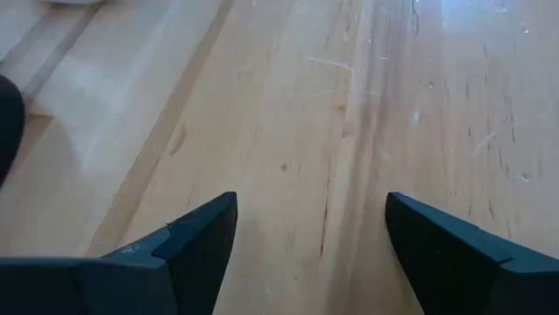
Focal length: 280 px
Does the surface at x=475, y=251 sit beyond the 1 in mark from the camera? Yep.
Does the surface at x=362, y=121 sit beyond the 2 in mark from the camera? Yep.
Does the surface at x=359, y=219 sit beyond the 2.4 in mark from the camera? Yep.
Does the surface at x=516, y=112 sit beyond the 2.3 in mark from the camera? Yep.
